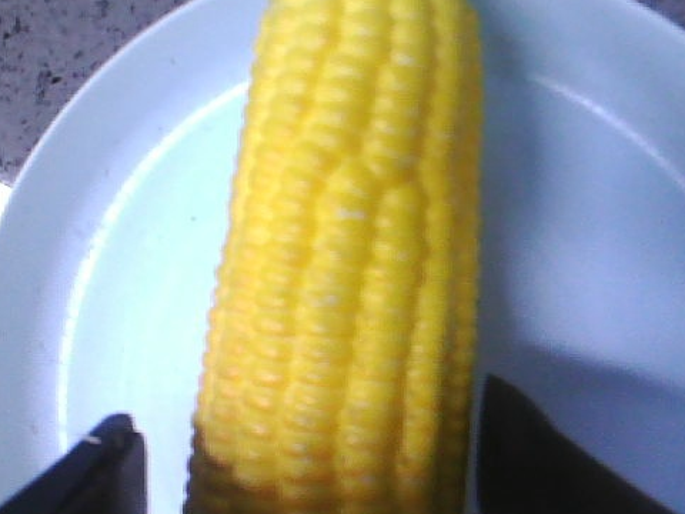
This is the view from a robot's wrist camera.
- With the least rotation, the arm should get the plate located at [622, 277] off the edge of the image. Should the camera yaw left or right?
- Left.
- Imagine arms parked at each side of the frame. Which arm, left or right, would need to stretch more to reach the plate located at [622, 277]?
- Left.
